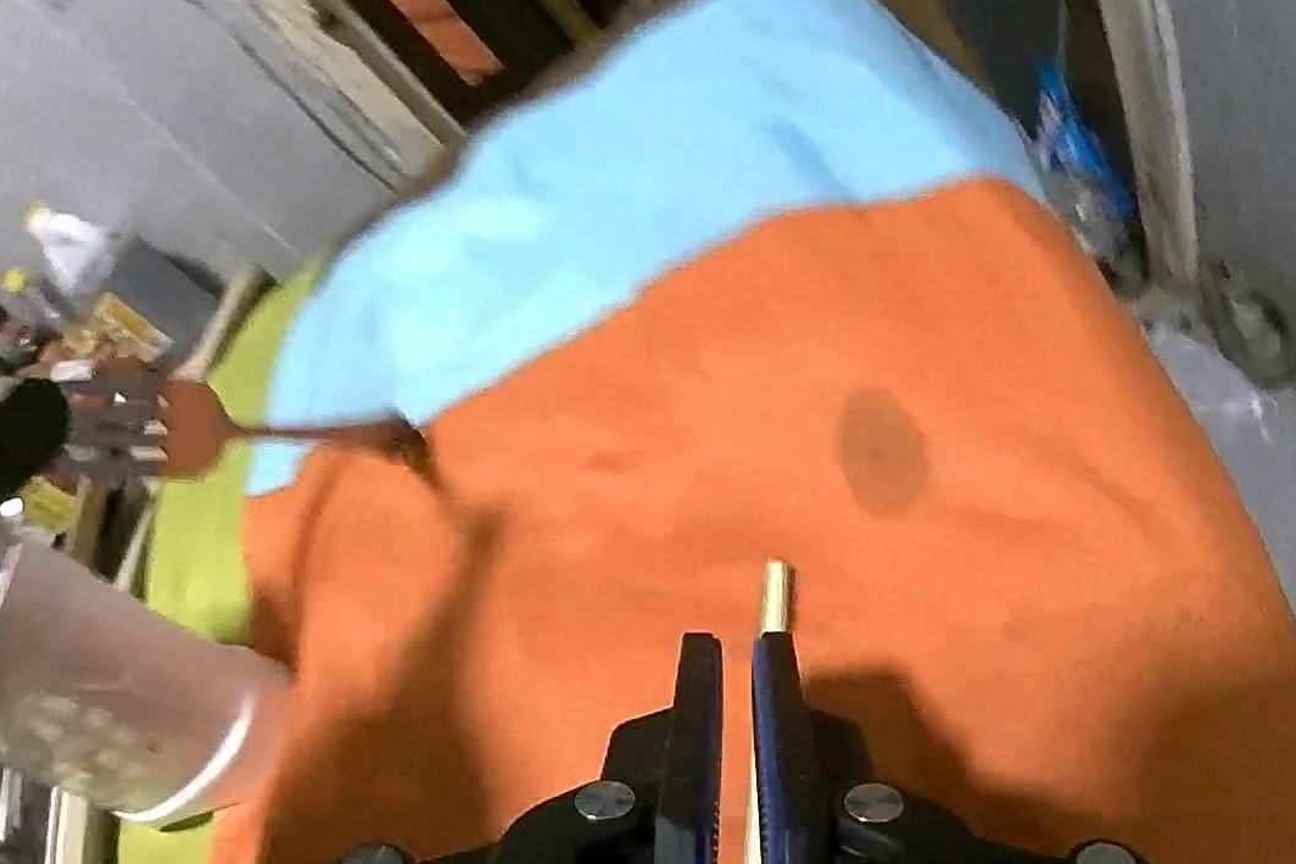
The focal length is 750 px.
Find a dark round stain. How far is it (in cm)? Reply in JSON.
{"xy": [877, 441], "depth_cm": 16.6}
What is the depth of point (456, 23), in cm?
115.9
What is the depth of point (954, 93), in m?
0.242
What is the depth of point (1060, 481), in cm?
13.9
